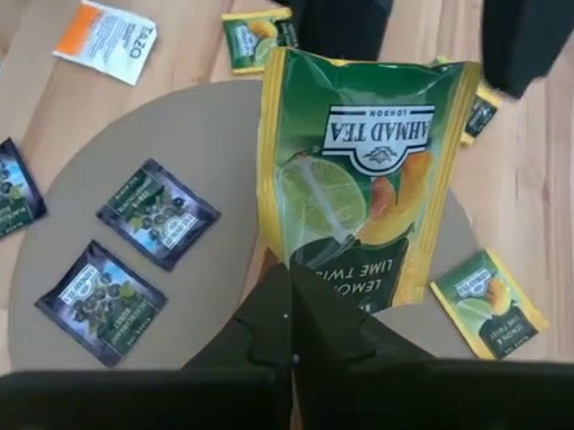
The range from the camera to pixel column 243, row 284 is 329 mm.
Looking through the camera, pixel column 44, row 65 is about 352 mm away.
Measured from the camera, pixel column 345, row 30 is 134 mm away.
